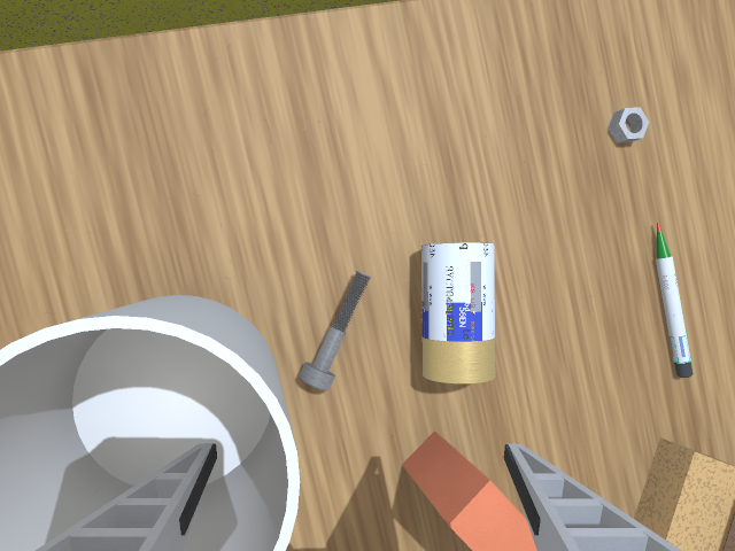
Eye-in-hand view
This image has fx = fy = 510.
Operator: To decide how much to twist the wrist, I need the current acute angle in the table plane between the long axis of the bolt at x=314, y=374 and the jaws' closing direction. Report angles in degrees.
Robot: 65
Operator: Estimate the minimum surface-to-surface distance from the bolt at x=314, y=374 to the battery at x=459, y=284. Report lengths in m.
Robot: 0.023
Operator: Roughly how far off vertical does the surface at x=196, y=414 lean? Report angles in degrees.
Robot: 90
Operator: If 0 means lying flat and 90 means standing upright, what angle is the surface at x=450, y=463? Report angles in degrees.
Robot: 90
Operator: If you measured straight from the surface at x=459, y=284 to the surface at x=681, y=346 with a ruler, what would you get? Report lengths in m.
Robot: 0.144
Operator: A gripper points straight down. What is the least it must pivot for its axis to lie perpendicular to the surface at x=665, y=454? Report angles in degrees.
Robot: 90
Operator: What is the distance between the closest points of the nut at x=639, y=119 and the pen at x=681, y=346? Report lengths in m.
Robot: 0.045
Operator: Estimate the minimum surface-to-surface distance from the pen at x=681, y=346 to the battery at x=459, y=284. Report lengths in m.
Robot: 0.104
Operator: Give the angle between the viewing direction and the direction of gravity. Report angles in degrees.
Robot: 13
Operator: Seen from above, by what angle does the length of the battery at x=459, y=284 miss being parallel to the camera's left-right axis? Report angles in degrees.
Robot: 89
